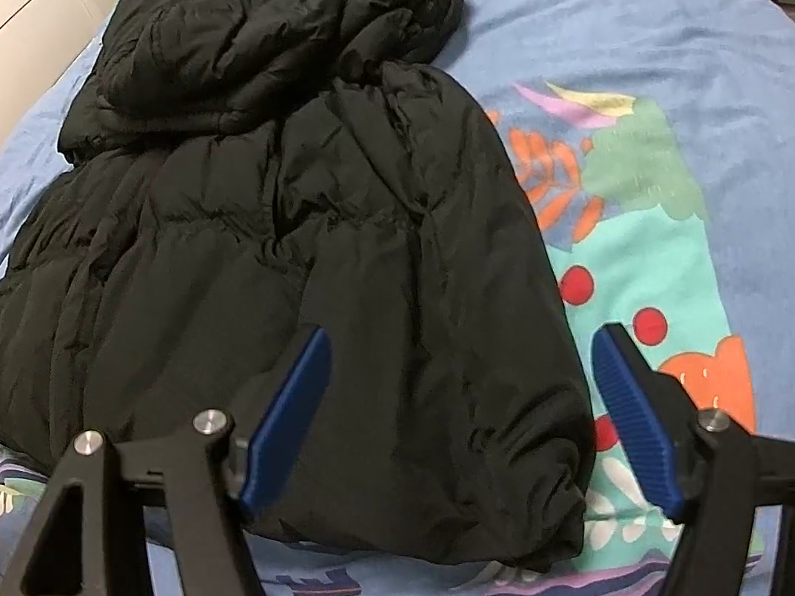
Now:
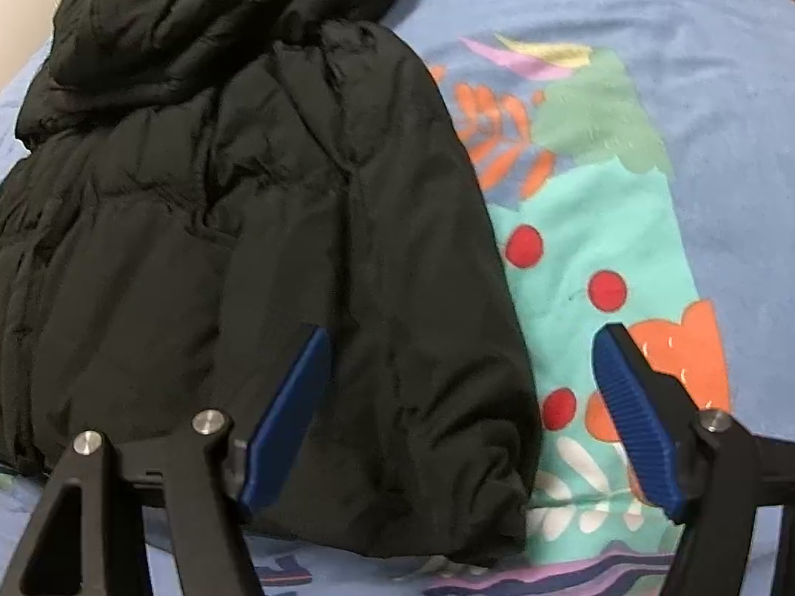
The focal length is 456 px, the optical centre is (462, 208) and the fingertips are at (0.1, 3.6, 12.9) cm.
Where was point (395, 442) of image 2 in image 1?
[470, 461]
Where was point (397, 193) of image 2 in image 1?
[470, 238]
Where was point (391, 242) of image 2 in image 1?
[467, 282]
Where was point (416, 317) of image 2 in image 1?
[491, 350]
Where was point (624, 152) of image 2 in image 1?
[666, 200]
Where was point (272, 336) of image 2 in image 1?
[351, 364]
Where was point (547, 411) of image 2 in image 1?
[594, 434]
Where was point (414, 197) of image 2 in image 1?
[488, 242]
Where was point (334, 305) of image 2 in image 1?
[409, 336]
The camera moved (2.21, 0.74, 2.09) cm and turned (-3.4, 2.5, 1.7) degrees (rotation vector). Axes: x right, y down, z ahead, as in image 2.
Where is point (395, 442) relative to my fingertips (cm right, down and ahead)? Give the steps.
Match in image 1: (470, 461)
Lens distortion: too large to triangulate
Depth ≈ 14.3 cm
Right of the camera ≈ -2.3 cm
Down from the camera ≈ 8.2 cm
Offset = (right, down, depth) - fingertips = (-2.3, 8.2, 14.3) - (0.1, 3.6, 12.9) = (-2.4, 4.6, 1.4) cm
Is that point where the fingertips would close? no
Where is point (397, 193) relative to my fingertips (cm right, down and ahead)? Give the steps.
Match in image 1: (470, 238)
Lens distortion: small
Corrected for the turn = (470, 238) rotated by (3.4, -2.5, -1.7) degrees = (451, 211)
Parallax in x = 451 - 397 = 54 px
Pixels from centre = 451 - 462 = -11 px
Depth = (focal length × move right - pixels from centre × move ahead) / parallax = (456 × 2.21 - (-11) × 2.09) / 54 = (1007.76 - (-22.99)) / 54 = 1030.75 / 54 = 19.1 cm
Right of the camera = (x - centre x) × depth / focal length = (397 - 462) × 19.1 / 456 = -2.7 cm
Down from the camera = (y - centre y) × depth / focal length = (193 - 208) × 19.1 / 456 = -0.6 cm
Offset = (right, down, depth) - fingertips = (-2.7, -0.6, 19.1) - (0.1, 3.6, 12.9) = (-2.8, -4.2, 6.2) cm
Is that point where the fingertips would close? no
